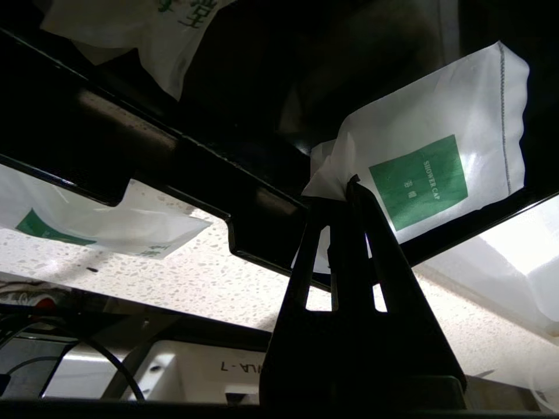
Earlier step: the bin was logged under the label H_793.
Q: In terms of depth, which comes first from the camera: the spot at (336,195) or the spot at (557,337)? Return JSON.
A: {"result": "spot at (336,195)"}
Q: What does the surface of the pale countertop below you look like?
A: It is covered in small brownish speckles.
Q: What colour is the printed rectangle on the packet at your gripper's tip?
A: The printed rectangle is green.
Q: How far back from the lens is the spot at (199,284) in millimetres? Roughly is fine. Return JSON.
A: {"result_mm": 261}
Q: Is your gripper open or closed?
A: It looks closed.
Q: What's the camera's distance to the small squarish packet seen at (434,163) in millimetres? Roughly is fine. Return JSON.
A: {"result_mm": 132}
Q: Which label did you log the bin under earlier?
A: The bin was logged under the label H_793.
